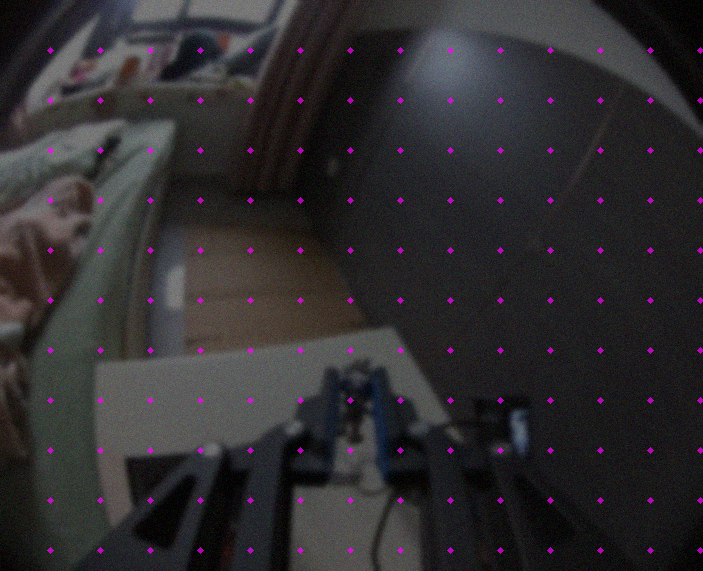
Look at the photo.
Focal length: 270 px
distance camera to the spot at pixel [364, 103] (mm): 985
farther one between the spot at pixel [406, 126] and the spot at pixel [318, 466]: spot at pixel [406, 126]
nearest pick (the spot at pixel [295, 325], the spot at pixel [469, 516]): spot at pixel [469, 516]
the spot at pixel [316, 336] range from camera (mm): 949
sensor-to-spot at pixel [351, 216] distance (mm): 1141
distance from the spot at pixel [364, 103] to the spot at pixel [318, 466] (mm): 1335
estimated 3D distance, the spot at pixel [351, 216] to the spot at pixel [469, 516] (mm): 1182
